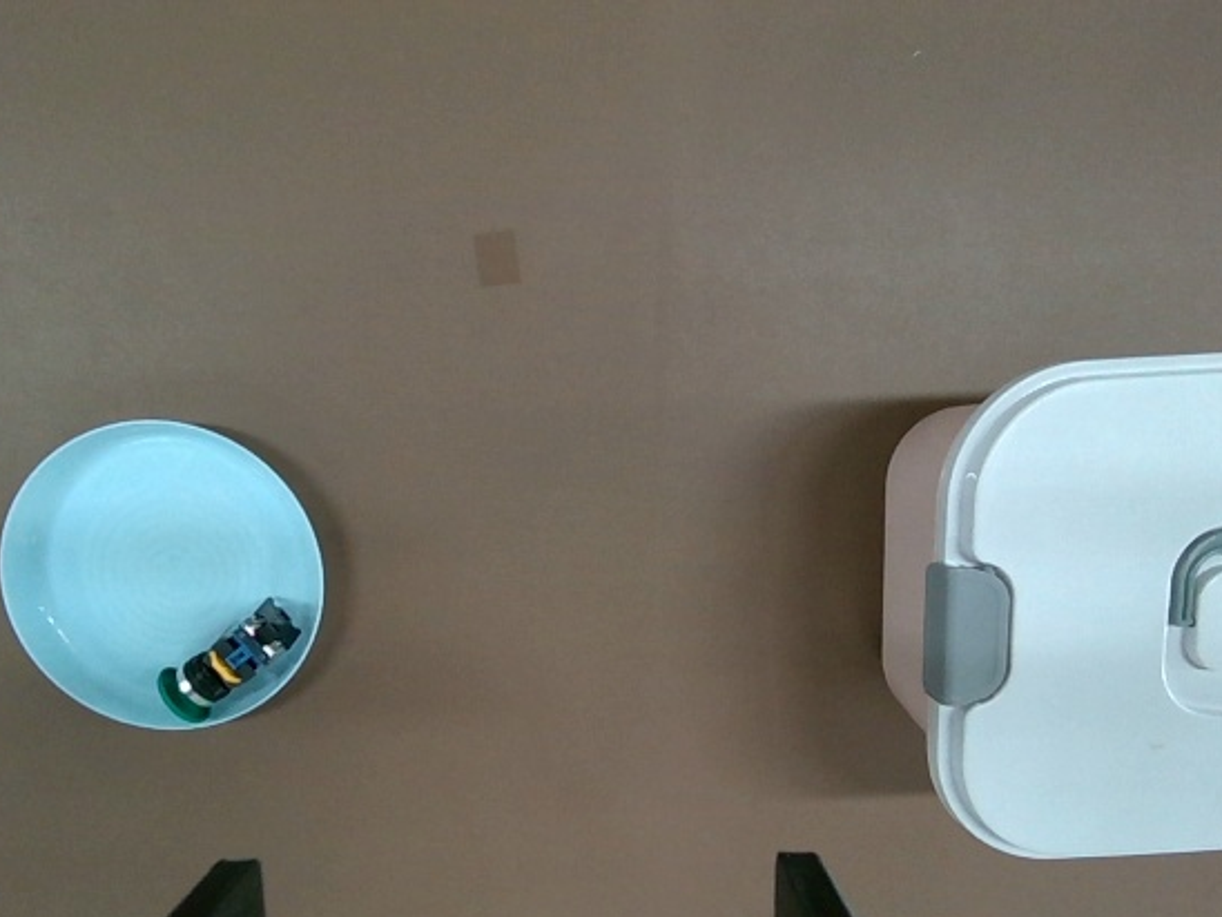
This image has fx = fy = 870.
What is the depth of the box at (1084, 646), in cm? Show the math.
Physical span ≈ 23.1 cm
Edges: (1084, 362), (1084, 857)
Span in pixels = 857 − 362 = 495 px
Distance = focal length × physical span ÷ span in pixels = 870 × 23.1 ÷ 495 = 40.6 cm
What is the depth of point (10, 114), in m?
0.47
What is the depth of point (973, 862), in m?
0.58
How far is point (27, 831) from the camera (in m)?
0.54
